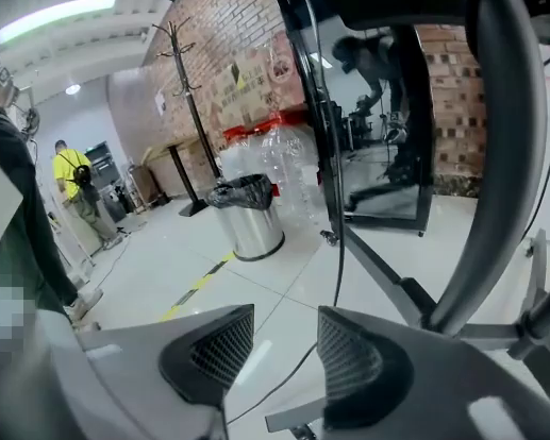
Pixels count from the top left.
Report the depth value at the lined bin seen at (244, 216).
approx. 20.7in
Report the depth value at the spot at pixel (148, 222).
approx. 82.6in
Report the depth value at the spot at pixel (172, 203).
approx. 106.3in
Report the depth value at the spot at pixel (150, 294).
approx. 23.2in
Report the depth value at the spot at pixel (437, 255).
approx. 13.3in
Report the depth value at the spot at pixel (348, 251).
approx. 19.3in
